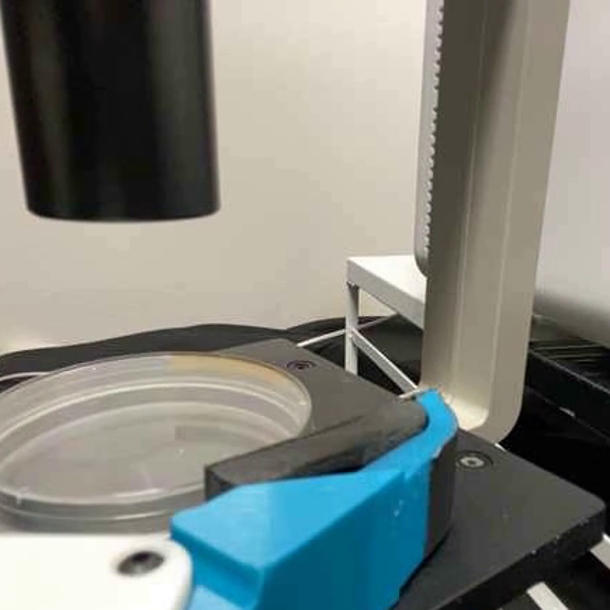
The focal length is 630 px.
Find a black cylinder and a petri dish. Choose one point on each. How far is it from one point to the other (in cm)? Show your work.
Black cylinder: at (111, 90), depth: about 13.3 cm
Petri dish: at (103, 446), depth: about 16.8 cm
Offset across the image: about 8.2 cm
Depth offset = 16.8 - 13.3 = 3.5 cm
Straight-line distance = sqrt(offset across the image^2 + depth offset^2) = sqrt(8.2^2 + 3.5^2) = 8.9 cm
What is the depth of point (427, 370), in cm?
27.1
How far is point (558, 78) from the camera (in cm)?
22.2
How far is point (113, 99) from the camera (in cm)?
13.4
